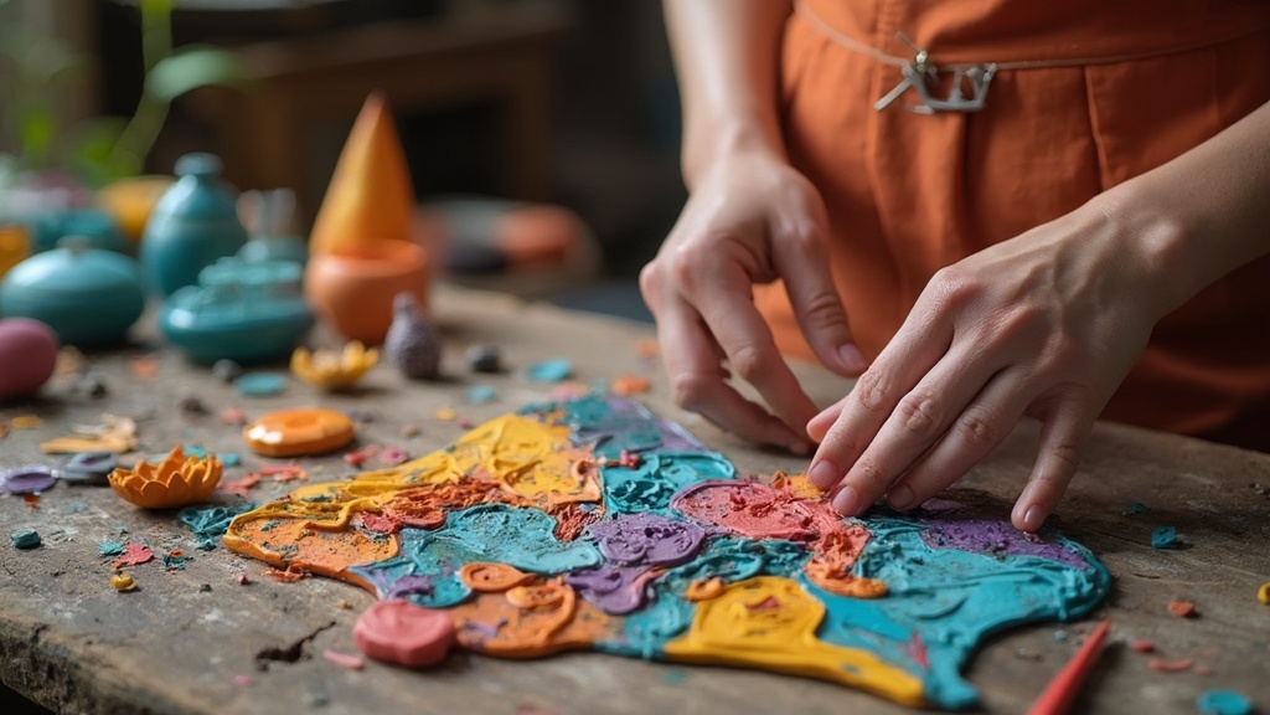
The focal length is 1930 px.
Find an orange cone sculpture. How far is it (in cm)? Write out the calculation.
Pixel: (366, 233)
Edge pixels: (356, 338), (378, 93)
Apparent size = √((378 − 356)² + (338 − 93)²) = 246 px
Real size ≈ 14.1 cm
Distance = focal length × real size ÷ apparent size = 1930 × 14.1 ÷ 246 = 110.6 cm
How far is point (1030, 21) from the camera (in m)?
0.889
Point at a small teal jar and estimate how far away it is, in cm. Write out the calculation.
Pixel: (239, 312)
Edge pixels: (159, 325), (304, 302)
Apparent size = √((304 − 159)² + (325 − 302)²) = 147 px
Real size ≈ 8.0 cm
Distance = focal length × real size ÷ apparent size = 1930 × 8.0 ÷ 147 = 105.0 cm
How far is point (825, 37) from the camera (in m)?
0.962
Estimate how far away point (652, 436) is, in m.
0.917
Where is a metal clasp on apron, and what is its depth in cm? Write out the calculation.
Pixel: (929, 82)
Edge pixels: (874, 102), (987, 87)
Apparent size = √((987 − 874)² + (102 − 87)²) = 114 px
Real size ≈ 5.4 cm
Distance = focal length × real size ÷ apparent size = 1930 × 5.4 ÷ 114 = 91.4 cm
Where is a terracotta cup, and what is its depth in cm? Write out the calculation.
Pixel: (366, 287)
Edge pixels: (310, 307), (427, 263)
Apparent size = √((427 − 310)² + (307 − 263)²) = 125 px
Real size ≈ 6.9 cm
Distance = focal length × real size ÷ apparent size = 1930 × 6.9 ÷ 125 = 106.5 cm
